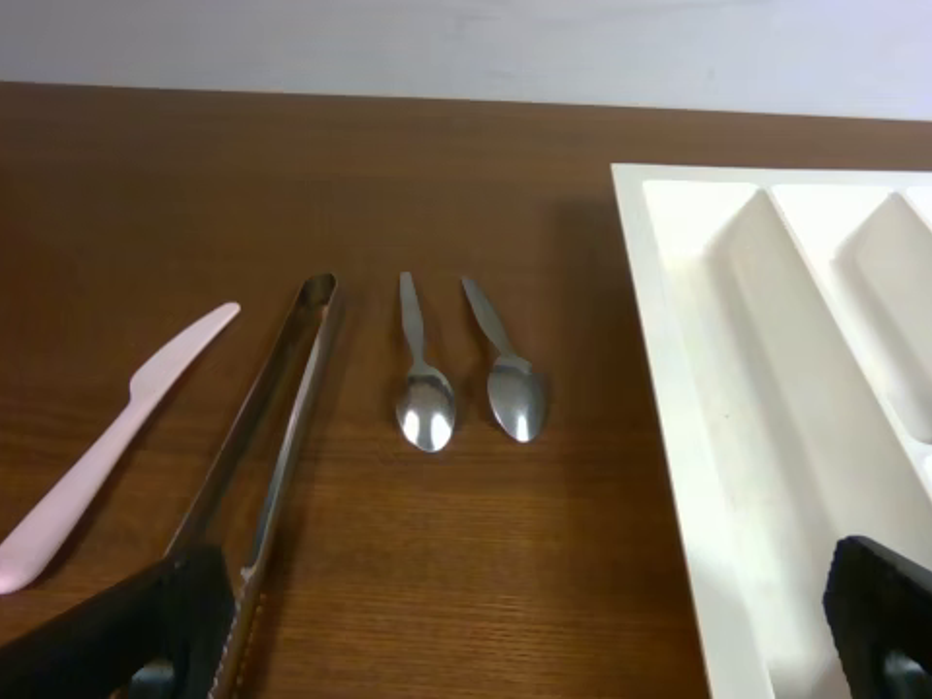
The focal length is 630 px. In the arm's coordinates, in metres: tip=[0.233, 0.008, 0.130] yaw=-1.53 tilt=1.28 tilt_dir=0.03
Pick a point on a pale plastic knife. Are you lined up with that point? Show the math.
Pale plastic knife: at (30, 546)
Spot straight below the gripper: below the picture
Error right in the picture ≈ -0.190 m
Error up in the picture ≈ 0.079 m
Picture right, in the arm's axes = (cos(yaw), sin(yaw)) = (cos(-1.53), sin(-1.53)) = (0.041, -0.999)
Picture up, in the arm's axes = (-sin(yaw), cos(yaw)) = (0.999, 0.041)
Move = error right * picture right + error up * picture up = -0.190 * (0.041, -0.999) + 0.079 * (0.999, 0.041) = (0.071, 0.193) m
New position = tip + move = (0.233, 0.008) + (0.071, 0.193) = (0.304, 0.201) m
Length of the move = sqrt(0.071^2 + 0.193^2) = 0.206 m
Lined up (within 0.02 m)? 0.206 >= 0.02, so no
